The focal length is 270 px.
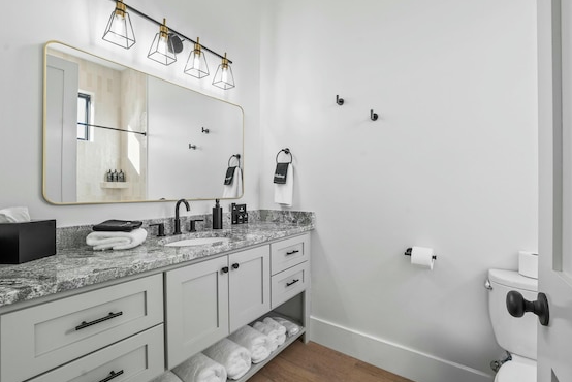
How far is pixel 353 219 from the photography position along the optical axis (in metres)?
1.94

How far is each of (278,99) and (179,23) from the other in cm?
88

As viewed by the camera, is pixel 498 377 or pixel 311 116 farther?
pixel 311 116

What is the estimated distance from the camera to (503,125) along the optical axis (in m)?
1.40

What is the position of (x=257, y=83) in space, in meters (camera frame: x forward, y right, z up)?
(2.47, -0.25, 0.97)

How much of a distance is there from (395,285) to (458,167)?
0.83 metres

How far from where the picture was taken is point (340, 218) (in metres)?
2.00

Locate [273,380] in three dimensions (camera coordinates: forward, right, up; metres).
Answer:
(1.70, -0.08, -1.18)

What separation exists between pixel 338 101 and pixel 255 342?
5.62ft

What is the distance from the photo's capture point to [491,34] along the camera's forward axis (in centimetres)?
143

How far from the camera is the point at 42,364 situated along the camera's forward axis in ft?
2.76

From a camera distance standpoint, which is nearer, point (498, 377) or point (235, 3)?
point (498, 377)

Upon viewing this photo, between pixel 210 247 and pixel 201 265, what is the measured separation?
94mm

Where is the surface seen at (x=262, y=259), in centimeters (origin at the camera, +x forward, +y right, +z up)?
(166, -14, -42)

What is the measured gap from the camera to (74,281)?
90 centimetres

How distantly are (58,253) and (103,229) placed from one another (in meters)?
0.19

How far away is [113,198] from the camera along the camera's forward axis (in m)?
1.53

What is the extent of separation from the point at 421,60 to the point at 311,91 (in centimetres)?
80

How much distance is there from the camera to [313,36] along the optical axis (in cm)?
215

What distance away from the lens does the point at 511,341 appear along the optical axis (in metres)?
1.27

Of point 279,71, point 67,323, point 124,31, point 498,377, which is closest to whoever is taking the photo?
point 67,323

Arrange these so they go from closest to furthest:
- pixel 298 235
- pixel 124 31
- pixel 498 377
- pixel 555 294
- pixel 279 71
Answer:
1. pixel 555 294
2. pixel 498 377
3. pixel 124 31
4. pixel 298 235
5. pixel 279 71

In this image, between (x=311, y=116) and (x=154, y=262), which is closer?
(x=154, y=262)
